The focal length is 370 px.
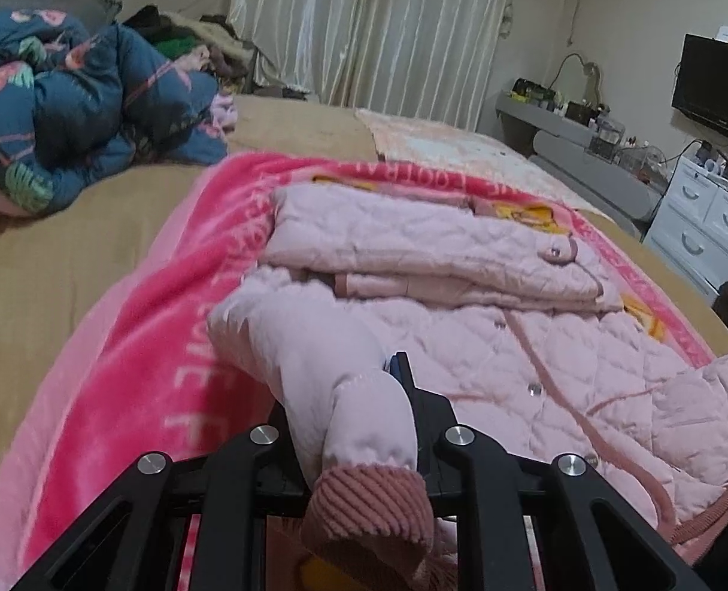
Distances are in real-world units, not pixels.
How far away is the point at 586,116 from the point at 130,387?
286.6 centimetres

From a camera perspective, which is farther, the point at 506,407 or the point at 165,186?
the point at 165,186

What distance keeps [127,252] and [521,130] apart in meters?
3.065

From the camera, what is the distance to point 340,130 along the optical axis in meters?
1.193

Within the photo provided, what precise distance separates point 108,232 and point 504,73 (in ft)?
10.446

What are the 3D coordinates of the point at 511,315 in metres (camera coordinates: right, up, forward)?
(0.172, -0.025, 0.407)

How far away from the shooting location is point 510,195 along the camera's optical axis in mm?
809

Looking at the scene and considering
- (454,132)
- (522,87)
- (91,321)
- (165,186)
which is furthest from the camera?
(522,87)

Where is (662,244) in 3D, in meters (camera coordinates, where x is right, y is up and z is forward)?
(1.430, 0.222, 1.328)

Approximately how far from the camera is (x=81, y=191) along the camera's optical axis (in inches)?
21.66

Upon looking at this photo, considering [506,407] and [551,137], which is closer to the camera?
[506,407]

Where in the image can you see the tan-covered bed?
(2, 279)

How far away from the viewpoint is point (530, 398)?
0.954 ft

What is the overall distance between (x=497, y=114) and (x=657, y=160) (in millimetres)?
1635

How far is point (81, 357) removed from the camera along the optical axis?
0.262 metres

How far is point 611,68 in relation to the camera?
1.835m

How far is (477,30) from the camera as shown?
7.474ft

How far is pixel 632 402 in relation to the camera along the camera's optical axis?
300 mm
